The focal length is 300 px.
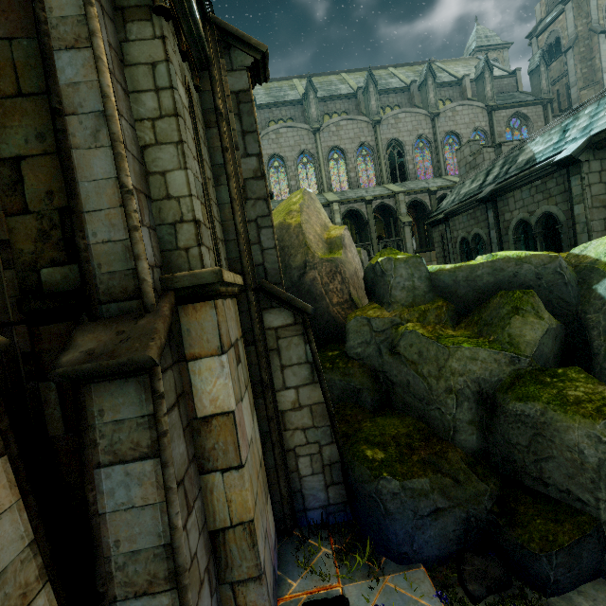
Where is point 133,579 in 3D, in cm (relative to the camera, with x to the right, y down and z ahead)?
(-139, 226, 249)

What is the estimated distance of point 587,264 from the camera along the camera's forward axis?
223 inches

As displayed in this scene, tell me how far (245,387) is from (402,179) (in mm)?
49832

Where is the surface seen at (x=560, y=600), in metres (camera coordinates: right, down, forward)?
(3.07, 3.55, 3.61)

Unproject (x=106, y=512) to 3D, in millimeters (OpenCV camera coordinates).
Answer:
(-1629, 1739, 2512)

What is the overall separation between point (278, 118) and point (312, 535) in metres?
36.6

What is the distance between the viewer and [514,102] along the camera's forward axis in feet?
101

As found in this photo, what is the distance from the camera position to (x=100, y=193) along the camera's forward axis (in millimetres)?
2820

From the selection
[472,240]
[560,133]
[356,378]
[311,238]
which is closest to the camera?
[356,378]

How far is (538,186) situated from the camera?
1094cm

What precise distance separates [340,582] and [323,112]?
3800 cm

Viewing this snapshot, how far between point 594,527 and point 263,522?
3978 mm

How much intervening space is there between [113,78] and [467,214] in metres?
16.0

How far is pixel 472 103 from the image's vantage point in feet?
101

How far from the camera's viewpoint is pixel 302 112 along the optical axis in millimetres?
32875

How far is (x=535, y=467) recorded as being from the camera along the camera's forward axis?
4.22m

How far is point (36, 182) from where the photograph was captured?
303 centimetres

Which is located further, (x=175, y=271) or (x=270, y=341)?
(x=270, y=341)

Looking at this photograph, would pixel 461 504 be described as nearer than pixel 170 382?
No

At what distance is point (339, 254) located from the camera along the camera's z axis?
8.59 metres

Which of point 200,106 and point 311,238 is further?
point 311,238

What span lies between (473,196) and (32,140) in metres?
16.3

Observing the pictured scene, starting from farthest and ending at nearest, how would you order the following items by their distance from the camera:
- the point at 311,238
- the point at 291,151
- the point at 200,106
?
the point at 291,151, the point at 311,238, the point at 200,106
